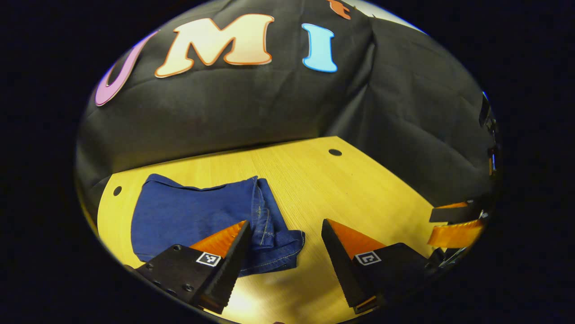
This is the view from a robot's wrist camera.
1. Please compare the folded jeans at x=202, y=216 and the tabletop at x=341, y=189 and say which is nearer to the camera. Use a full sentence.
Measured from the camera, the closer of the folded jeans at x=202, y=216 and the tabletop at x=341, y=189 is the folded jeans.
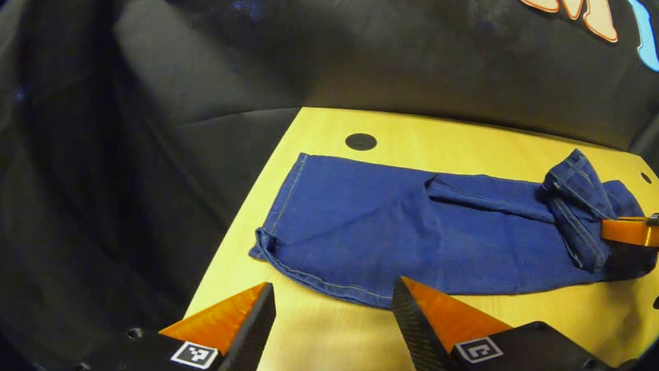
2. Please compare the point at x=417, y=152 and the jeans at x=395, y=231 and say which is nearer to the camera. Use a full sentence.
Measured from the camera, the closer of the point at x=417, y=152 and the jeans at x=395, y=231 is the jeans at x=395, y=231.
